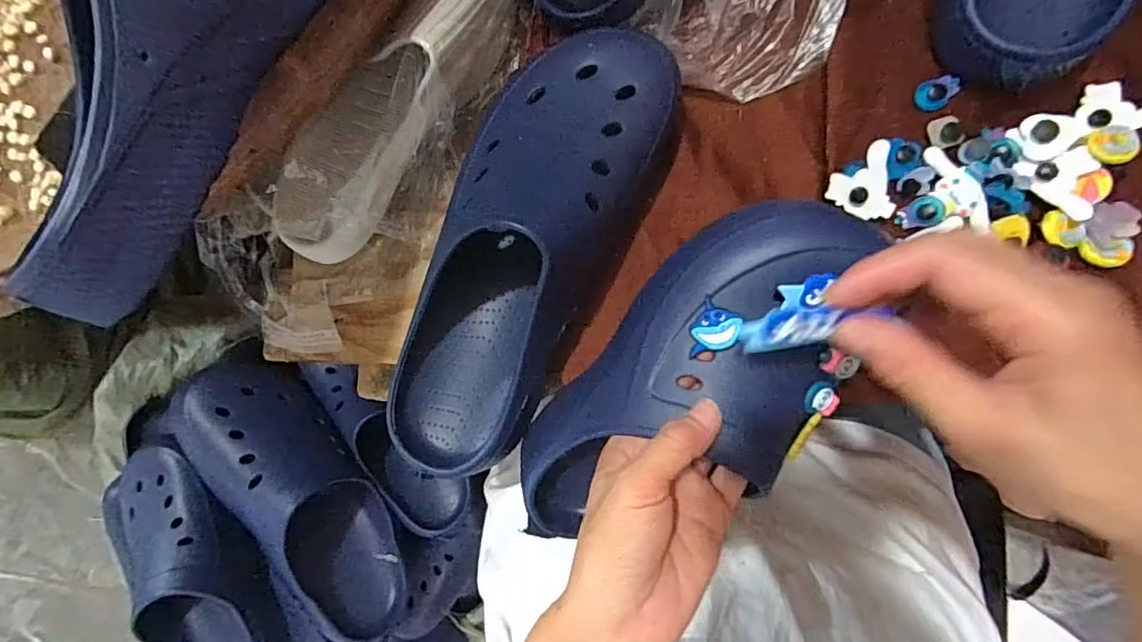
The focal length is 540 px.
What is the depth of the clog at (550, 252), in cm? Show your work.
Edges: (638, 30), (405, 458)
Real size ≈ 31.7 cm
Size in the image = √((638 - 405)² + (458 - 30)²) = 487 px
Distance = focal length · real size / size in the image = 540 · 31.7 / 487 = 35.1 cm
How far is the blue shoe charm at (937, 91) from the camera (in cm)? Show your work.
Edges: (912, 101), (961, 87)
Real size ≈ 3.2 cm
Size in the image = √((961 - 912)² + (101 - 87)²) = 51 px
Distance = focal length · real size / size in the image = 540 · 3.2 / 51 = 33.9 cm
